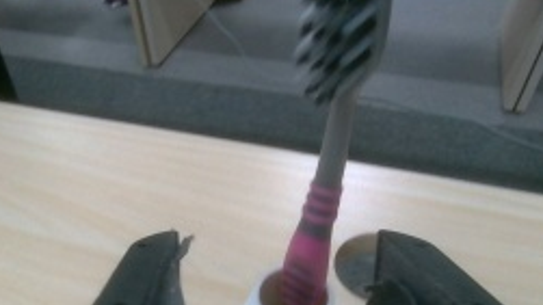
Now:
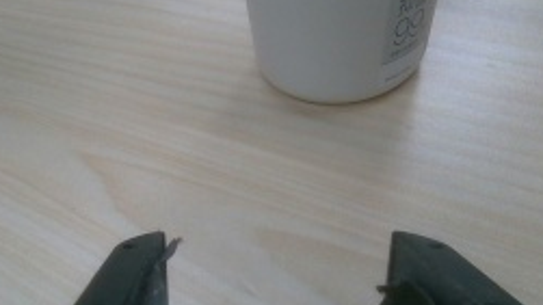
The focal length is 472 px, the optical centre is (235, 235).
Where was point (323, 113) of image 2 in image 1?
out of view
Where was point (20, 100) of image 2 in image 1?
out of view
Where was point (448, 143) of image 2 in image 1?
out of view
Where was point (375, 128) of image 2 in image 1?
out of view
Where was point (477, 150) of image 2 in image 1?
out of view
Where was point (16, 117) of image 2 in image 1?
out of view
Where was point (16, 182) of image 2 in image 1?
out of view
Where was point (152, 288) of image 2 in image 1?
on the gripper
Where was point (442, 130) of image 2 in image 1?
out of view
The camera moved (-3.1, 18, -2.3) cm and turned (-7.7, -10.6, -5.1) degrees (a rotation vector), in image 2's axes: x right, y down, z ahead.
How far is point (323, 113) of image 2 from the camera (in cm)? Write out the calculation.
Same point in image 1: out of view, so can't triangulate
Estimated depth ≈ 18.6 cm
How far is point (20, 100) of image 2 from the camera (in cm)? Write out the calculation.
Same point in image 1: out of view, so can't triangulate
Estimated depth ≈ 22.4 cm
